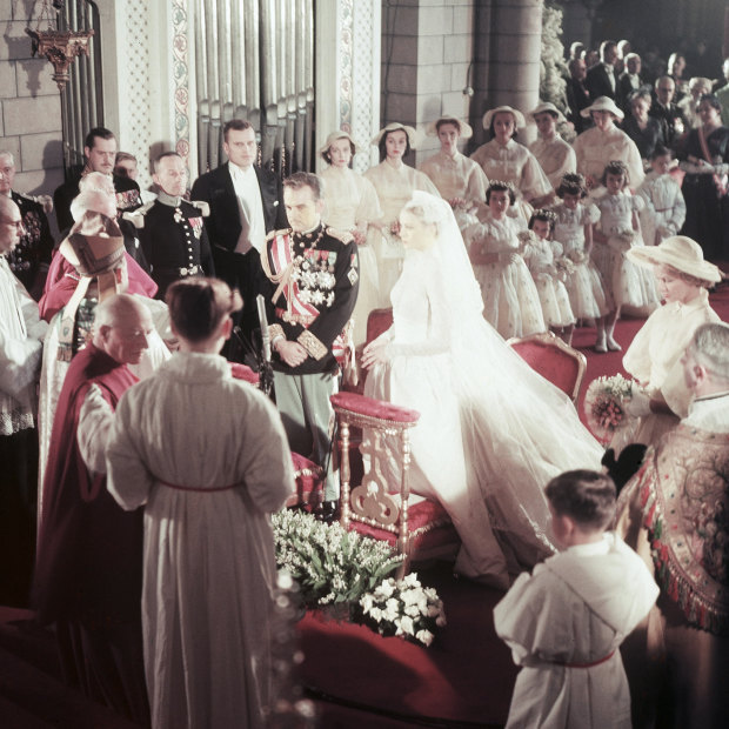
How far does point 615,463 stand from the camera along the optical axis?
4.01 metres

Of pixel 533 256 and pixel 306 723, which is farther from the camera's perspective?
pixel 533 256

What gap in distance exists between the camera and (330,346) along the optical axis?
5.75 m

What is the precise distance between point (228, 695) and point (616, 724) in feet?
3.91

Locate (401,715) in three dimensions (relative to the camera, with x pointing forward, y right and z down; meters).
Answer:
(4.20, 0.13, 1.26)

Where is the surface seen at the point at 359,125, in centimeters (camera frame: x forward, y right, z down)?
(998, -5, -204)

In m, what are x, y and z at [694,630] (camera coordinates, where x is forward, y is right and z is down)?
(3.60, 1.01, 0.82)

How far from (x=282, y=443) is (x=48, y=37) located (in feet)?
15.9

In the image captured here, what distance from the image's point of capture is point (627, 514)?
3.72 meters

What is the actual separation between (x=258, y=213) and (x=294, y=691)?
157 inches

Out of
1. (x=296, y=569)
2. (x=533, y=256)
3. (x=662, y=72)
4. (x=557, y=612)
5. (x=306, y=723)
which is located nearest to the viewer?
(x=557, y=612)

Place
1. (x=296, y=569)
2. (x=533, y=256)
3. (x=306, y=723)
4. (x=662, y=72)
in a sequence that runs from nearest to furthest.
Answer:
(x=306, y=723) → (x=296, y=569) → (x=533, y=256) → (x=662, y=72)

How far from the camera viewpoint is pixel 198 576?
11.8 ft

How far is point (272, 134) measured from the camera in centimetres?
926

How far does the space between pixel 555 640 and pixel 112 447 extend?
1384 mm

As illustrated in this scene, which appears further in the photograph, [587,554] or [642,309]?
[642,309]

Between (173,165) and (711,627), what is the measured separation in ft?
13.8

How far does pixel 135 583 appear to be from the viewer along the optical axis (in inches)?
164

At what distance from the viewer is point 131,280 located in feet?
16.6

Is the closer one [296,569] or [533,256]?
[296,569]

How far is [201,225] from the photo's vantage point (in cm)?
679

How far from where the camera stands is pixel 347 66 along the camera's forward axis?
9727 millimetres

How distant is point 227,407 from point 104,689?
1527 millimetres
